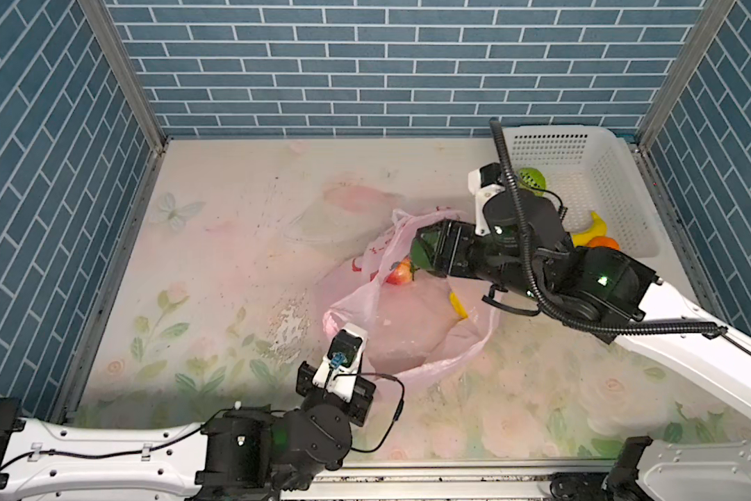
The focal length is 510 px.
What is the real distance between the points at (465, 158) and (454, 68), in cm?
24.2
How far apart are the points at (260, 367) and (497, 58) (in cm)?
78.5
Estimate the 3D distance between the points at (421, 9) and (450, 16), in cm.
6.3
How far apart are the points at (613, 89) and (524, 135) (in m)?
0.25
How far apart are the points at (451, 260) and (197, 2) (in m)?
0.74
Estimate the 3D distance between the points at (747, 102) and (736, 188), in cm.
16.1
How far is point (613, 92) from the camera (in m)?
1.19
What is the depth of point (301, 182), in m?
1.16
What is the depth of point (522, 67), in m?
1.12
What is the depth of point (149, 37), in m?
1.06
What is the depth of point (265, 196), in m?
1.13
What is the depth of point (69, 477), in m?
0.48
